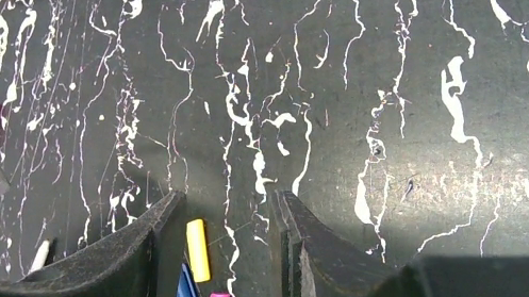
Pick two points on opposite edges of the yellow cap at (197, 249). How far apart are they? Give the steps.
Actual size: about 4.1 cm
Endpoints: (194, 221), (201, 281)
Size in the image = sqrt((201 - 194)^2 + (281 - 221)^2) = 60 px
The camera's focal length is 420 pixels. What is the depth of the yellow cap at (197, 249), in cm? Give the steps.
Depth = focal length * actual size / size in the image = 420 * 4.1 / 60 = 28.7 cm
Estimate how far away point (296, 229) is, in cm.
10.2
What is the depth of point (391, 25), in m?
0.270
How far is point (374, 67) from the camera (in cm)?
27.0
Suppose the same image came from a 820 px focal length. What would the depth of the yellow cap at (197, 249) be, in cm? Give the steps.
Depth = focal length * actual size / size in the image = 820 * 4.1 / 60 = 56.0 cm
